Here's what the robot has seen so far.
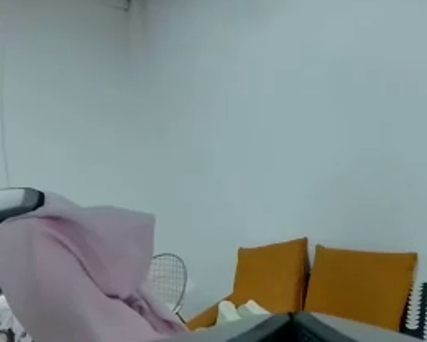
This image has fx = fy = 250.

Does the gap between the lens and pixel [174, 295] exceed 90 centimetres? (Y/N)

Y

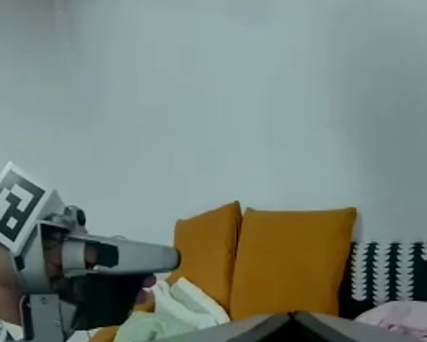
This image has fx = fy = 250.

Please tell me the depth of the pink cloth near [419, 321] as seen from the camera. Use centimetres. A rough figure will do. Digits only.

49

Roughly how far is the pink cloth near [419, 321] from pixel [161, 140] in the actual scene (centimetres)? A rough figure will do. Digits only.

135

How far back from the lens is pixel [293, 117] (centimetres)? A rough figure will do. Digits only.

80

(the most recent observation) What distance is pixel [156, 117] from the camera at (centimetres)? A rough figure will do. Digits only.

132

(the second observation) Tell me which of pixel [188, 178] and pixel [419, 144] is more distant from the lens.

pixel [188, 178]

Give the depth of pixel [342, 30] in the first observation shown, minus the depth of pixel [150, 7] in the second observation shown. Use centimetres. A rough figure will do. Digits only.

-25

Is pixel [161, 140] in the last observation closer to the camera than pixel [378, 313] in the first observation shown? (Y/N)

N

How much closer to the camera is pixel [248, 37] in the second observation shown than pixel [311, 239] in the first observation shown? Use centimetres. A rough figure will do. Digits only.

29

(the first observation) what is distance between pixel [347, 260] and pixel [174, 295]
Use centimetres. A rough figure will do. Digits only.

137

